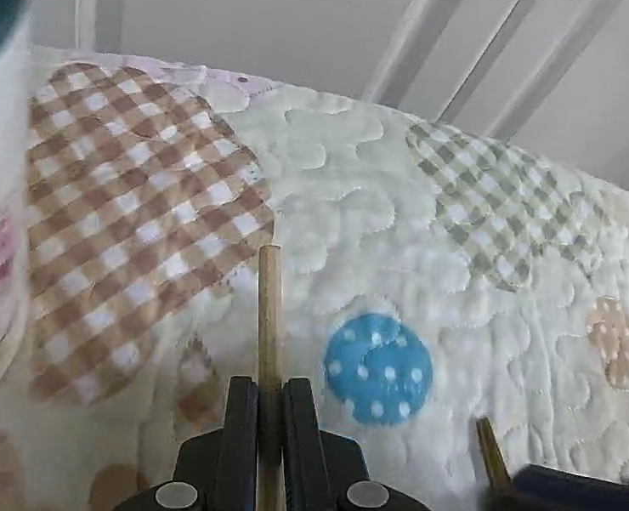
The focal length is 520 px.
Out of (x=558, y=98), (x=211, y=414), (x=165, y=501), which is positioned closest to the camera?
(x=165, y=501)

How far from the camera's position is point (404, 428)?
6.78 inches

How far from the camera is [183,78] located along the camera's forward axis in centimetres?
22.0

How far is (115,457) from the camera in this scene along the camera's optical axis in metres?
0.138

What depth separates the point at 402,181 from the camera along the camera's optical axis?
22.9cm

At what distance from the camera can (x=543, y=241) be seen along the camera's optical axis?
0.802ft

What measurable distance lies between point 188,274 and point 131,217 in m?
0.030

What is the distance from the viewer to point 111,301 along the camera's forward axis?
16.2cm

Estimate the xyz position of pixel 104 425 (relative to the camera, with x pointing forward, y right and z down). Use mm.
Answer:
(141, -62, 51)

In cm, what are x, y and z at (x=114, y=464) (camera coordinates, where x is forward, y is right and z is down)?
(13.6, -5.8, 6.1)

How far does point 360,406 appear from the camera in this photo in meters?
0.172

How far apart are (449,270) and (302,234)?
64mm

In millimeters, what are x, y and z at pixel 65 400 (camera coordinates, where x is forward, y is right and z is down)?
(141, -74, 44)

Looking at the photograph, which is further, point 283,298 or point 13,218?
point 283,298

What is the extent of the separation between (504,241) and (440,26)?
29.7 cm

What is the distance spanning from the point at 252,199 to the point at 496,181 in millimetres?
127

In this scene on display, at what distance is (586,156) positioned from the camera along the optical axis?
0.644 meters

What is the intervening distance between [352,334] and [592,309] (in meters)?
0.135

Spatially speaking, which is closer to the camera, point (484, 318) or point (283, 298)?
point (283, 298)

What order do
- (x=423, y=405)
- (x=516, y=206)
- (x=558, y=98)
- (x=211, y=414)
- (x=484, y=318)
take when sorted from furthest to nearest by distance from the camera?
(x=558, y=98) > (x=516, y=206) > (x=484, y=318) > (x=423, y=405) > (x=211, y=414)

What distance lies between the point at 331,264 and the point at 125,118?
0.102 meters

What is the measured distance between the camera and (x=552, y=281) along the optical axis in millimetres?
232

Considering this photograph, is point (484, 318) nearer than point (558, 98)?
Yes
